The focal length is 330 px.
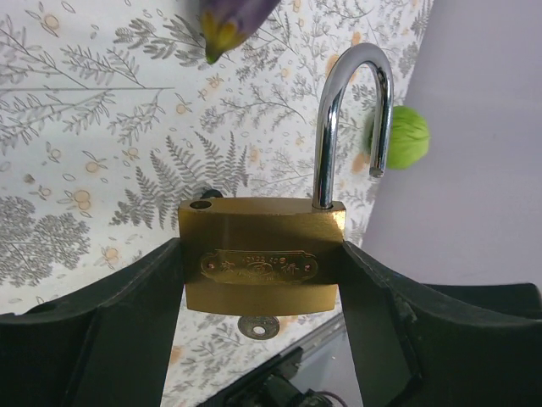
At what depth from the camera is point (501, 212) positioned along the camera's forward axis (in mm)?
552

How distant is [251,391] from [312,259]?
0.508m

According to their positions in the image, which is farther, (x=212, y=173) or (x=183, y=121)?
(x=212, y=173)

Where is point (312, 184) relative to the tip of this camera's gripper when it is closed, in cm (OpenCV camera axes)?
(7.0, -5.0, 32.9)

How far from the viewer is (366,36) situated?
17.68 inches

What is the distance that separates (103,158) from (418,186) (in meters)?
0.568

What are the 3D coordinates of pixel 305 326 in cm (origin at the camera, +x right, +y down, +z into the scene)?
(7.8, 22.7, 63.2)

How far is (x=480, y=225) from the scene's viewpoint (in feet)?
1.888

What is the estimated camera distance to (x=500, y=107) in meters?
0.536

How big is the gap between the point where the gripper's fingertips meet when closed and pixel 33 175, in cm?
17.8

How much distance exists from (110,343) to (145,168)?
0.749 feet

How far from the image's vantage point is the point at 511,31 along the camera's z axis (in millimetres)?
514

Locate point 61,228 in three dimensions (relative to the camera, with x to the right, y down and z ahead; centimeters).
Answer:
(-15.4, 1.7, 24.9)

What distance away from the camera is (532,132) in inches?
20.17

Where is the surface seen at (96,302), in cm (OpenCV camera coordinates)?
(-4.0, 2.3, 7.8)

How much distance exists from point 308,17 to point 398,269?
1.702 feet

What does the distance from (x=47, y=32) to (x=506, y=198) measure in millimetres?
643

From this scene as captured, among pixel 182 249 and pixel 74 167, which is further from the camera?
pixel 74 167

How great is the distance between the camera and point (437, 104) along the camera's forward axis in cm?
59.5

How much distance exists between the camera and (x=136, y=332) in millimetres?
87

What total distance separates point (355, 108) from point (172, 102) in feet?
1.002

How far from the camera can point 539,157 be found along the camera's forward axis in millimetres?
510

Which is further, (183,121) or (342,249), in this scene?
(183,121)

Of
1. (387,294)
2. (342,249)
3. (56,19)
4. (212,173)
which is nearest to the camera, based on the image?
(387,294)

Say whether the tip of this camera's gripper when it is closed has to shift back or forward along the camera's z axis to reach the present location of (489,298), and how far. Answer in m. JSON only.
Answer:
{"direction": "forward", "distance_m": 0.056}

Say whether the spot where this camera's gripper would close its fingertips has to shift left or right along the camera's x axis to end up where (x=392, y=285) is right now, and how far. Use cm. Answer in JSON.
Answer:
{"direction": "right", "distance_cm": 3.7}

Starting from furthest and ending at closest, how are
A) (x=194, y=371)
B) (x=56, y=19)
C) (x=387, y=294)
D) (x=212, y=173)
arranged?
1. (x=194, y=371)
2. (x=212, y=173)
3. (x=56, y=19)
4. (x=387, y=294)
